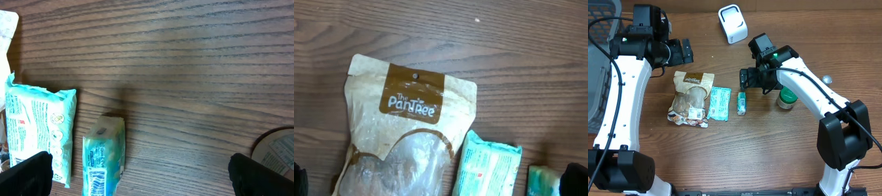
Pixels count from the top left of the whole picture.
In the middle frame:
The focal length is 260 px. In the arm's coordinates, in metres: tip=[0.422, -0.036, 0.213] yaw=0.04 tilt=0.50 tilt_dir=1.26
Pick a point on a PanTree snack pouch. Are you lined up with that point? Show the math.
PanTree snack pouch: at (409, 150)
Where the gripper would land: (392, 119)
Offset right in the picture ~ 0.019 m
Offset up in the picture ~ -0.035 m
Picture right, in the arm's axes = (cos(yaw), sin(yaw)) = (cos(0.04), sin(0.04)) = (0.999, 0.040)
Picture up, in the arm's axes = (-sin(yaw), cos(yaw)) = (-0.040, 0.999)
Move = offset right * picture right + offset up * picture up = 0.019 * (0.999, 0.040) + (-0.035) * (-0.040, 0.999) = (0.020, -0.034) m
Goal = tip + move = (0.422, -0.036) + (0.020, -0.034) = (0.442, -0.070) m
Length of the move = sqrt(0.020**2 + (-0.034)**2) = 0.039 m
Lined up (within 0.02 m)? 0.039 >= 0.02, so no
